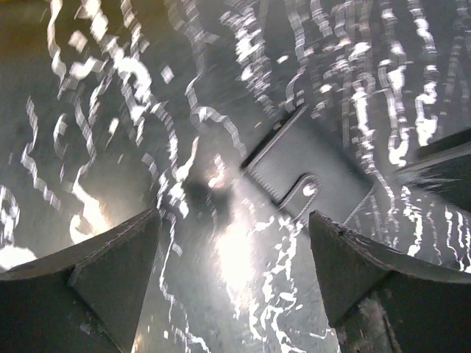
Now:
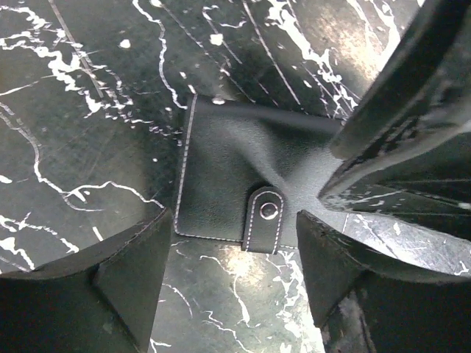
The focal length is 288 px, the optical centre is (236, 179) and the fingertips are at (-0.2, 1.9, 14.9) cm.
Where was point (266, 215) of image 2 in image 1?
[305, 191]
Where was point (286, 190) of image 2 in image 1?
[324, 182]
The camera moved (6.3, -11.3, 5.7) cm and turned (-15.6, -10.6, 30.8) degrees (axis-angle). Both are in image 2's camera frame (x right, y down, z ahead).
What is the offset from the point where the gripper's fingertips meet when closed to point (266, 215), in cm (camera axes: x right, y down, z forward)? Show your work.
Same point in image 1: (305, 191)
Lens distortion: small
Corrected for the turn = (305, 191) rotated by (15.6, 10.6, -30.8) degrees = (341, 56)
Shift in y = 56 - 215 = -159 px
Pixels from centre = 56 - 179 = -123 px
Depth = (focal length · move down - pixels from centre · move ahead) / shift = (288 · (-11.3) - (-123) · 5.7) / (-159) = (-3254.4 - (-701.1)) / (-159) = -2553.3 / (-159) = 16.1 cm
Right of the camera = (x - centre x) · depth / focal length = (266 - 236) · 16.1 / 288 = 1.7 cm
Down from the camera = (y - centre y) · depth / focal length = (215 - 179) · 16.1 / 288 = 2.0 cm
From the fingertips = (right, down, depth) - fingertips = (1.7, 2.0, 16.1) - (-0.2, 1.9, 14.9) = (1.9, 0.1, 1.2) cm
If I closed now, would that point be between the fingertips? maybe
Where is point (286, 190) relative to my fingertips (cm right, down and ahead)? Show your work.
Same point in image 1: (324, 182)
Lens distortion: small
Corrected for the turn = (324, 182) rotated by (15.6, 10.6, -30.8) degrees = (356, 34)
Shift in y = 34 - 190 = -156 px
Pixels from centre = 34 - 179 = -145 px
Depth = (focal length · move down - pixels from centre · move ahead) / shift = (288 · (-11.3) - (-145) · 5.7) / (-156) = (-3254.4 - (-826.5)) / (-156) = -2427.9 / (-156) = 15.6 cm
Right of the camera = (x - centre x) · depth / focal length = (286 - 236) · 15.6 / 288 = 2.7 cm
Down from the camera = (y - centre y) · depth / focal length = (190 - 179) · 15.6 / 288 = 0.6 cm
From the fingertips = (right, down, depth) - fingertips = (2.7, 0.6, 15.6) - (-0.2, 1.9, 14.9) = (2.9, -1.3, 0.7) cm
If I closed now, would that point be between the fingertips? maybe
